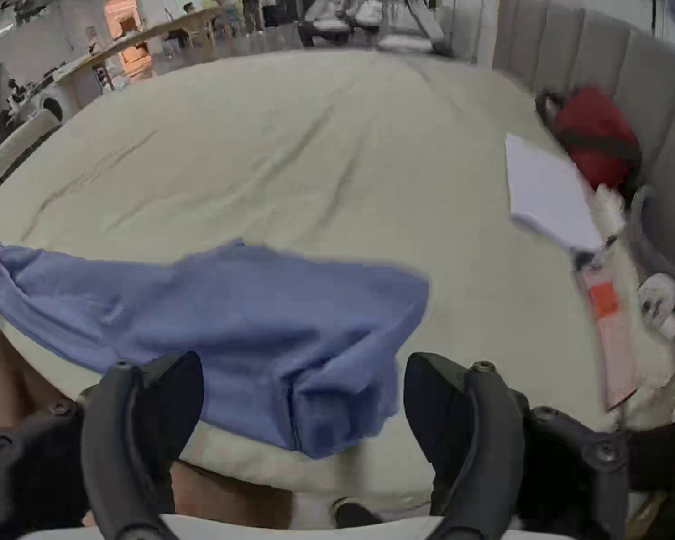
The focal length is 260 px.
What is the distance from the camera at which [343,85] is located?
0.48 meters

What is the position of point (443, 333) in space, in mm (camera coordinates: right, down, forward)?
(88, 53, 202)

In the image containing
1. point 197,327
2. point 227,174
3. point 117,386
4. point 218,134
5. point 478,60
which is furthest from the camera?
point 478,60

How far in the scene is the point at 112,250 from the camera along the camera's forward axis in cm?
22.3

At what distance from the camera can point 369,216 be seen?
0.861 feet

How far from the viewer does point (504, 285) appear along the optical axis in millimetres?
225

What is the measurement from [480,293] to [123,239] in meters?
0.39

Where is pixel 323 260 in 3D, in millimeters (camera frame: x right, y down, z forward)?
(-13, -8, 233)

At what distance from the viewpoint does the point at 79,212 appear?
25.5 centimetres

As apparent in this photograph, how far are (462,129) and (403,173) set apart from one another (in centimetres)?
19.9

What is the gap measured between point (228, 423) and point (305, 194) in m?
0.23

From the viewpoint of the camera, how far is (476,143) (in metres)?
0.35

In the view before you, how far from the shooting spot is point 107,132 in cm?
42.0

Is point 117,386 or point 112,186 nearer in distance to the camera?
point 117,386

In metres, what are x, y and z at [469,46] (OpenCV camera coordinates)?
(1.649, -2.474, 1.980)

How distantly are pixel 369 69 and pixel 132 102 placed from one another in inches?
31.14

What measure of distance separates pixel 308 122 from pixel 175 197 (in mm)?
243

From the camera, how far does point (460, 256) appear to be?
0.788ft

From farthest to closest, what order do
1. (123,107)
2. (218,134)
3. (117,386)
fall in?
(123,107) → (218,134) → (117,386)

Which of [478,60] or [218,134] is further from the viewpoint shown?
[478,60]

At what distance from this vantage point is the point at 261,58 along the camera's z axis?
712 millimetres

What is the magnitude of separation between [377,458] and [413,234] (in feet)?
0.65

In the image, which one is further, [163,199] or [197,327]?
[163,199]
